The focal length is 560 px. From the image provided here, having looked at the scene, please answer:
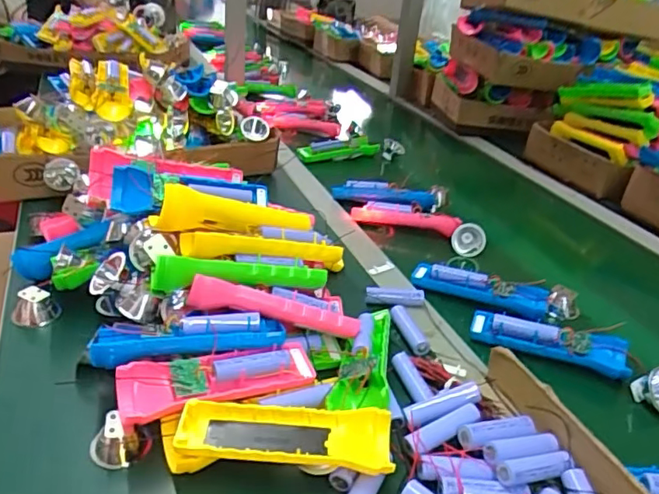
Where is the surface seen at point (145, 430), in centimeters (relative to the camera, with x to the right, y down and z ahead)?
(-14.3, 14.3, 43.6)

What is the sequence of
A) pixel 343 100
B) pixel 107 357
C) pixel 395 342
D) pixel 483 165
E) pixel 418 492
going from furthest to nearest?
1. pixel 343 100
2. pixel 483 165
3. pixel 395 342
4. pixel 107 357
5. pixel 418 492

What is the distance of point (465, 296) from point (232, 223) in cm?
28.4

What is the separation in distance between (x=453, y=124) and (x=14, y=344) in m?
0.950

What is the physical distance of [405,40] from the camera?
1.407 metres

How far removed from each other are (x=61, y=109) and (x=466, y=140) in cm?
78.4

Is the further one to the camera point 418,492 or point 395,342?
point 395,342

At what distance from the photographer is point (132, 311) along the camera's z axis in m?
0.498

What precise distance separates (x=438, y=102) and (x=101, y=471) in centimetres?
105.7

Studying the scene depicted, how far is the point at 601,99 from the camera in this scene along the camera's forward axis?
36.51 inches

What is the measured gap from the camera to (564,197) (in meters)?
0.996

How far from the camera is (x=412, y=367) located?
52.1cm

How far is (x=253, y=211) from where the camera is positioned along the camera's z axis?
0.557 meters

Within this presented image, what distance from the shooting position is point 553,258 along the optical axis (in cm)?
111.6

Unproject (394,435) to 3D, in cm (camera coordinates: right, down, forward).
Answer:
(5.4, 15.7, 46.5)

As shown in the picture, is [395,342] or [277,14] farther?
[277,14]

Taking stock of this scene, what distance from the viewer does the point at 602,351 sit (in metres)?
0.562

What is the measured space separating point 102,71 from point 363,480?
73.2cm

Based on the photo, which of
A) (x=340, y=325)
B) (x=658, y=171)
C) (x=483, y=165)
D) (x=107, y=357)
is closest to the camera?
(x=107, y=357)

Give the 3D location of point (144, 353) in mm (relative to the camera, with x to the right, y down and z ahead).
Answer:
(-152, 87, 460)

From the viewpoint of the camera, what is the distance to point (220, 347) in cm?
47.7

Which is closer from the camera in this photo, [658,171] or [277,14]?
[658,171]

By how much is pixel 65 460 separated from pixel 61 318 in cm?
18.4
